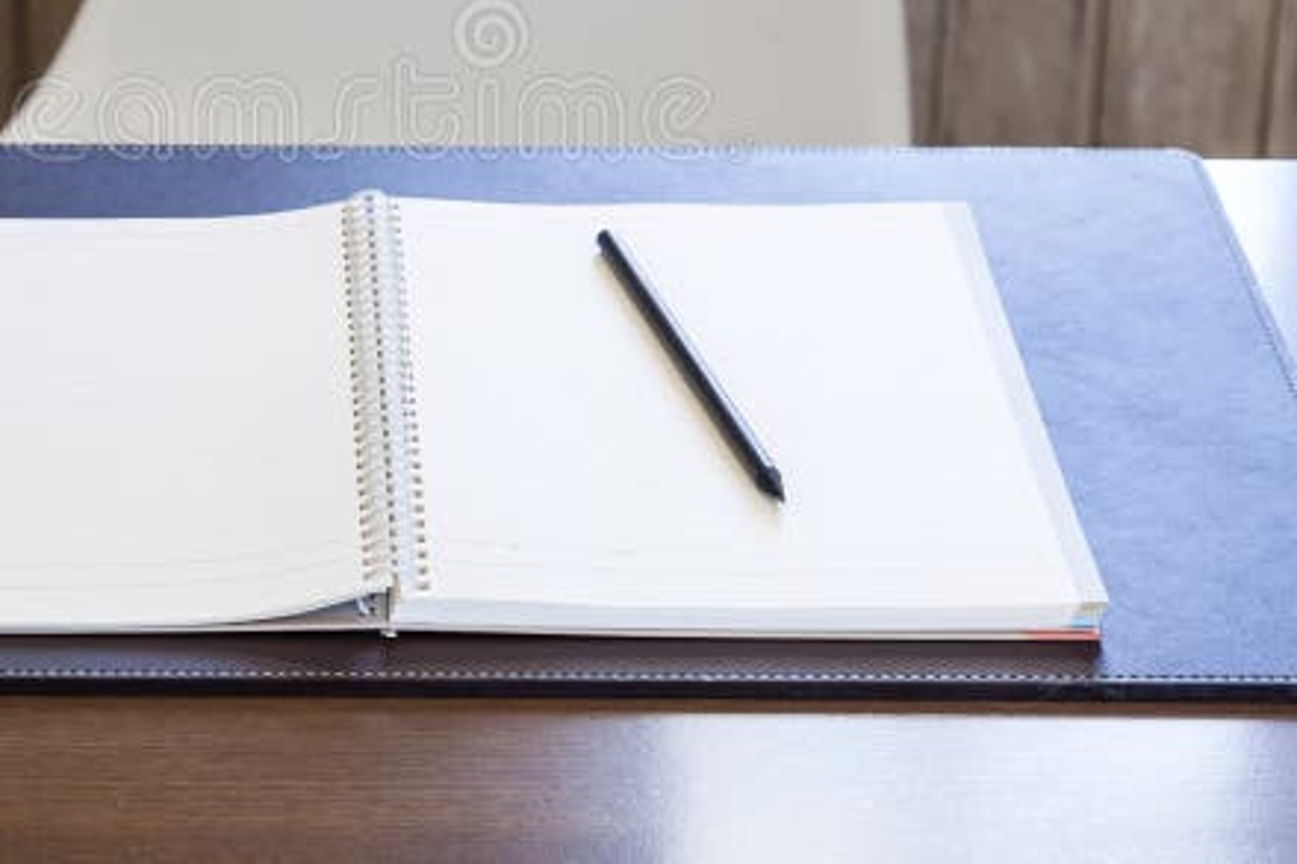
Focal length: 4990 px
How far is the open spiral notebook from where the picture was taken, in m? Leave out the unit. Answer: 1.6
